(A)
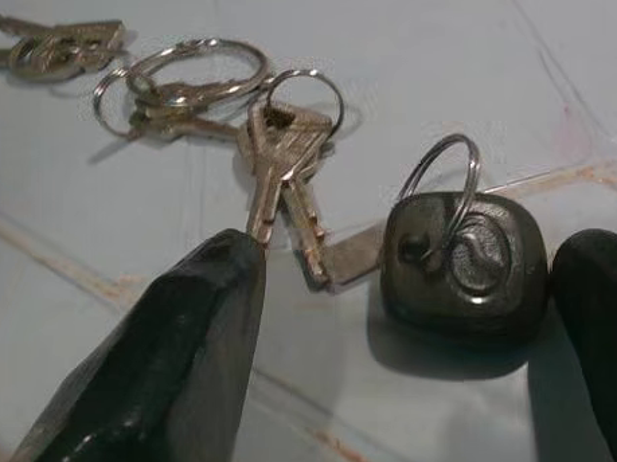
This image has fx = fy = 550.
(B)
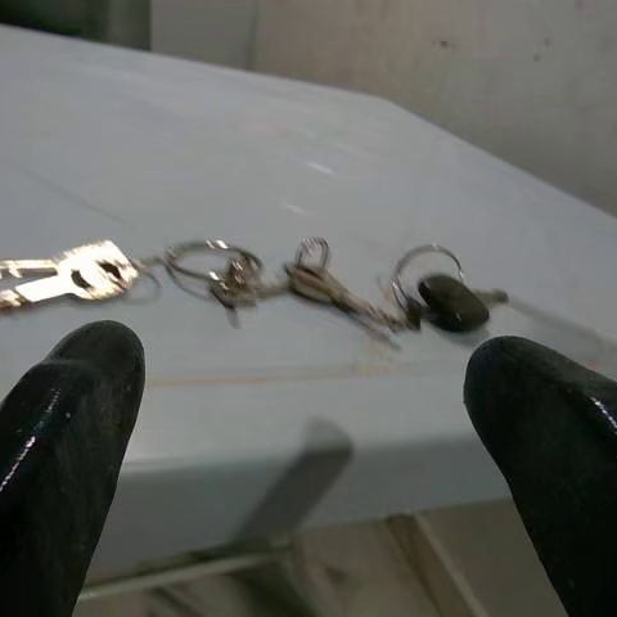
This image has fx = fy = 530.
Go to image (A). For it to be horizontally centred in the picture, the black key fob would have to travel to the left.
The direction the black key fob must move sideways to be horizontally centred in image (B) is left.
